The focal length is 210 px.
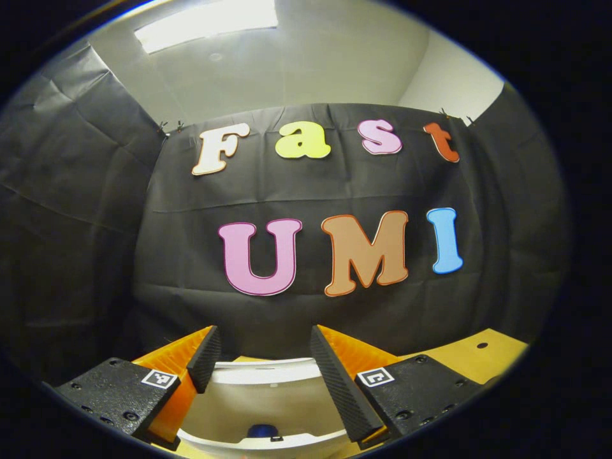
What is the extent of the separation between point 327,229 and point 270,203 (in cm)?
22.4

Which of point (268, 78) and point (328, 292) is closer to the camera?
point (328, 292)

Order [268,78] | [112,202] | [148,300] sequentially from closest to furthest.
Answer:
[112,202] → [148,300] → [268,78]

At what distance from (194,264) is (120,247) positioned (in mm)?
308

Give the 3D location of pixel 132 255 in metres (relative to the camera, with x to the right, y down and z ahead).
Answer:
(-0.673, 0.121, 0.569)

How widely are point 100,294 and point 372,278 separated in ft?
3.066

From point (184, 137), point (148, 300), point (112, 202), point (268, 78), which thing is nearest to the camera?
point (112, 202)

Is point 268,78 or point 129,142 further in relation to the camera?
point 268,78

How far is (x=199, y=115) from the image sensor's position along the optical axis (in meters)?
1.552

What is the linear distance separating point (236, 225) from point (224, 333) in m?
0.462

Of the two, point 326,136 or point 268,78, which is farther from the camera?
point 268,78

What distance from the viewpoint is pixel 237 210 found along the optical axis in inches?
26.99

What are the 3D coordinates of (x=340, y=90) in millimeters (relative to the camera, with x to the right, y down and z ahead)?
(431, -1539, 1538)

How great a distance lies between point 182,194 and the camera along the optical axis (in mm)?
698

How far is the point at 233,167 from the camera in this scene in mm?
721

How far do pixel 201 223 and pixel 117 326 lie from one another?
0.595m

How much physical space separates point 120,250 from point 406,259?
1.048 meters

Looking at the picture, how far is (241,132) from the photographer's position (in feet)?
2.503

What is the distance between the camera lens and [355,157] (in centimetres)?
73.1

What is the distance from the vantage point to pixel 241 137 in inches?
29.80

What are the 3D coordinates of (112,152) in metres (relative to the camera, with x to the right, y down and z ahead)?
(-0.653, -0.325, 0.406)

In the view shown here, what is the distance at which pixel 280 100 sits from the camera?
5.247 ft

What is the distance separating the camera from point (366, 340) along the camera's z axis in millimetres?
615
